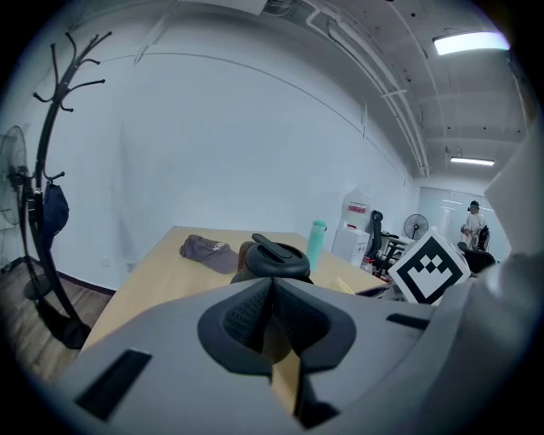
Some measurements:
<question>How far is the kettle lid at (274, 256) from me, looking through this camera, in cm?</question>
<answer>17.0 centimeters.</answer>
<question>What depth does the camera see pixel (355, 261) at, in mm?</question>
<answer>1356 millimeters.</answer>
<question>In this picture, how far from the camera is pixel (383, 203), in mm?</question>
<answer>2080 millimeters.</answer>
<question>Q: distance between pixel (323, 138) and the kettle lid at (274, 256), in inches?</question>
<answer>58.0 inches.</answer>
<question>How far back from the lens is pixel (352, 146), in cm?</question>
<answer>142.7 centimeters.</answer>
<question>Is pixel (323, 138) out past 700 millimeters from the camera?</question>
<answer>Yes.</answer>
